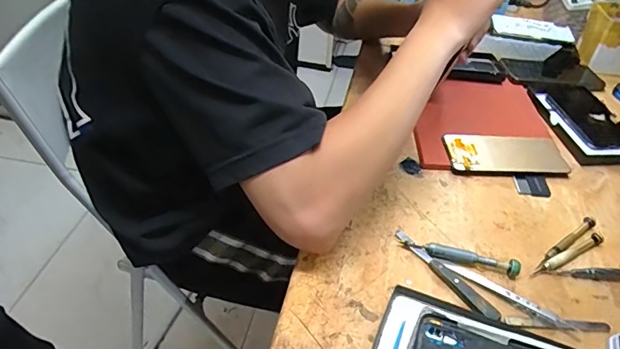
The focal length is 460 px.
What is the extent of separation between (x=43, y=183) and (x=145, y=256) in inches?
37.26

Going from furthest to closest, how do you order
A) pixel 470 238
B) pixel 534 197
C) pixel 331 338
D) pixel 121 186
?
1. pixel 121 186
2. pixel 534 197
3. pixel 470 238
4. pixel 331 338

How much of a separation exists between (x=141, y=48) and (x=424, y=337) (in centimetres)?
38.8

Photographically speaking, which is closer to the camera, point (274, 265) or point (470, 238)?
point (470, 238)

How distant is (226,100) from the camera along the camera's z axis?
426mm

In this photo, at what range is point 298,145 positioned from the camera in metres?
0.418

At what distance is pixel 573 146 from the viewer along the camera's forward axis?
613 millimetres

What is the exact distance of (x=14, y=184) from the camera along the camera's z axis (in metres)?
1.395

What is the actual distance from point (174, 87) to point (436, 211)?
0.317 meters

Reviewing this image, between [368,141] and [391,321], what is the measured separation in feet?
0.547

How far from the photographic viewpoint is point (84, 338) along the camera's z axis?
3.651 feet

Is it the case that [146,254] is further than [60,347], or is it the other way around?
[60,347]

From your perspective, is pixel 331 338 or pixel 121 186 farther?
pixel 121 186

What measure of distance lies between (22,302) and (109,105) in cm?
85.0

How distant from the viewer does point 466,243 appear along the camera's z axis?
1.598 ft

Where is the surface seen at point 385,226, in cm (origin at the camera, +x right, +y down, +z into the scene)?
(8.4, 5.8, 50.5)

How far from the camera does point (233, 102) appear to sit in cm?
42.3

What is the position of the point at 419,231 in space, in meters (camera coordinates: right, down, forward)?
(0.122, 0.063, 0.500)

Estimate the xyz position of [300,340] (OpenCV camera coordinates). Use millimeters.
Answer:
(-7, 147, 399)

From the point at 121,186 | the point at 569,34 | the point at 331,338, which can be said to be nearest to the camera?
the point at 331,338

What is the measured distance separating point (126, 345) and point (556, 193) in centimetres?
99.0

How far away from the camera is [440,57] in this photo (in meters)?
0.485

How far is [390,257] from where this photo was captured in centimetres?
47.3
